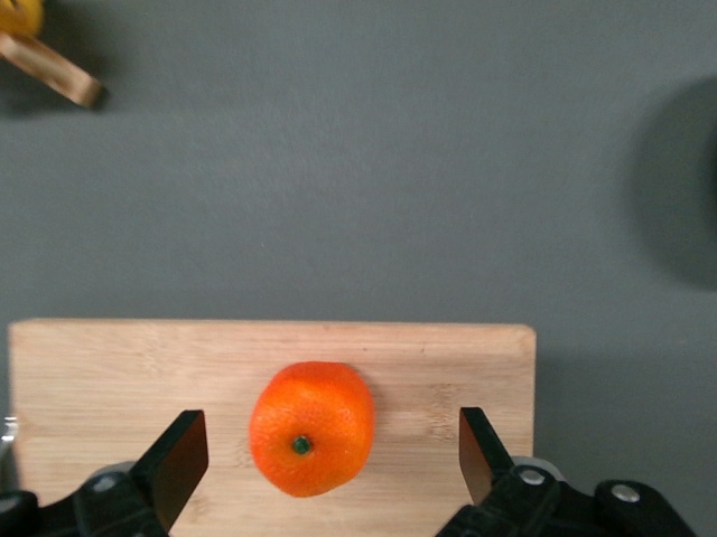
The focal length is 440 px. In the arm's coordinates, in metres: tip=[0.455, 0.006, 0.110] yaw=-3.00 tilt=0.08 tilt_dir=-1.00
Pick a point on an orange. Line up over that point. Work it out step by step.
Orange: at (312, 420)
Spot straight below the gripper: (347, 386)
Gap right in the image ≈ -0.017 m
Gap up in the image ≈ -0.014 m
Image right, in the arm's axes = (cos(yaw), sin(yaw)) = (cos(-3.00), sin(-3.00)) = (-0.990, -0.141)
Image up, in the arm's axes = (-sin(yaw), cos(yaw)) = (0.141, -0.990)
Move = gap right × image right + gap up × image up = -0.017 × (-0.990, -0.141) + (-0.014) × (0.141, -0.990) = (0.015, 0.016) m
Target = tip + move = (0.455, 0.006) + (0.015, 0.016) = (0.470, 0.022) m
Length of the move = √(0.015² + 0.016²) = 0.022 m
Lined up before moving (within 0.02 m)? 0.022 ≥ 0.02, so no
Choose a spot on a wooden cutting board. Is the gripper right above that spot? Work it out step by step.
Wooden cutting board: at (101, 386)
Spot straight below the gripper: (347, 386)
Gap right in the image ≈ -0.161 m
Gap up in the image ≈ -0.010 m
Image right, in the arm's axes = (cos(yaw), sin(yaw)) = (cos(-3.00), sin(-3.00)) = (-0.990, -0.141)
Image up, in the arm's axes = (-sin(yaw), cos(yaw)) = (0.141, -0.990)
Move = gap right × image right + gap up × image up = -0.161 × (-0.990, -0.141) + (-0.010) × (0.141, -0.990) = (0.158, 0.033) m
Target = tip + move = (0.455, 0.006) + (0.158, 0.033) = (0.613, 0.039) m
Length of the move = √(0.158² + 0.033²) = 0.161 m
Lined up (within 0.02 m)? 0.161 ≥ 0.02, so no
